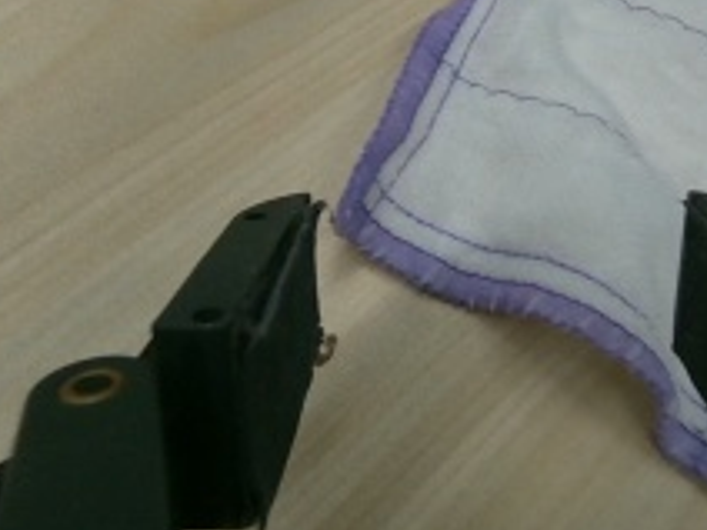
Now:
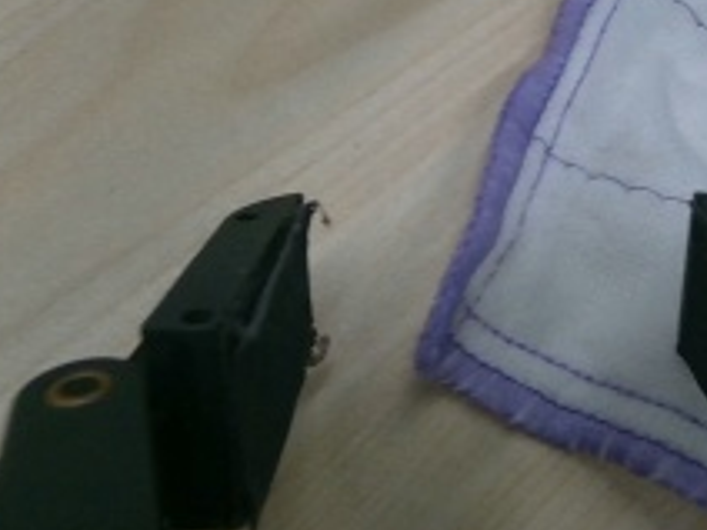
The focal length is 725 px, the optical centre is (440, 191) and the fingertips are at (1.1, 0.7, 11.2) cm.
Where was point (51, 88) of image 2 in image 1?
[51, 33]
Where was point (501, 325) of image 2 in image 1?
[413, 207]
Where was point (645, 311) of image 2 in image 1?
[534, 195]
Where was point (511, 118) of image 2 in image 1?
[423, 45]
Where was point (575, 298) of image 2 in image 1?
[474, 185]
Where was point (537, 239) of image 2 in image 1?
[443, 139]
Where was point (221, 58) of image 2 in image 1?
[190, 10]
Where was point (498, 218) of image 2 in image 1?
[408, 120]
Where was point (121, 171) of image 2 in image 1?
[106, 94]
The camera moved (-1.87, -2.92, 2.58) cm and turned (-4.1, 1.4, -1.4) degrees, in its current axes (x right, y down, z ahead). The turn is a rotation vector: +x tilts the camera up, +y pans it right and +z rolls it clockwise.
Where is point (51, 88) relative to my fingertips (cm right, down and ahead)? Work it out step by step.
Match in image 1: (51, 33)
Lens distortion: small
Without the rotation = (51, 33) rotated by (4.1, -1.4, 1.4) degrees = (25, -35)
Disparity in y = -35 - 88 = -123 px
Pixels from centre = -35 - 191 = -226 px
Depth = (focal length * move down - pixels from centre * move ahead) / disparity = (725 * (-2.92) - (-226) * 2.58) / (-123) = (-2117 - (-583.08)) / (-123) = -1533.92 / (-123) = 12.5 cm
Right of the camera = (x - centre x) * depth / focal length = (51 - 440) * 12.5 / 725 = -6.7 cm
Down from the camera = (y - centre y) * depth / focal length = (88 - 191) * 12.5 / 725 = -1.8 cm
Offset = (right, down, depth) - fingertips = (-6.7, -1.8, 12.5) - (1.1, 0.7, 11.2) = (-7.8, -2.5, 1.3) cm
Is that point where the fingertips would close? no
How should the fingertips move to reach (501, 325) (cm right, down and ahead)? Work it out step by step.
Match in image 1: (413, 207)
Lens distortion: small
Without the rotation = (413, 207) rotated by (4.1, -1.4, 1.4) degrees = (395, 154)
Disparity in y = 154 - 325 = -171 px
Pixels from centre = 154 - 191 = -37 px
Depth = (focal length * move down - pixels from centre * move ahead) / disparity = (725 * (-2.92) - (-37) * 2.58) / (-171) = (-2117 - (-95.46)) / (-171) = -2021.54 / (-171) = 11.8 cm
Right of the camera = (x - centre x) * depth / focal length = (501 - 440) * 11.8 / 725 = 1.0 cm
Down from the camera = (y - centre y) * depth / focal length = (325 - 191) * 11.8 / 725 = 2.2 cm
Offset = (right, down, depth) - fingertips = (1.0, 2.2, 11.8) - (1.1, 0.7, 11.2) = (-0.1, 1.5, 0.6) cm
Is that point where the fingertips would close? maybe
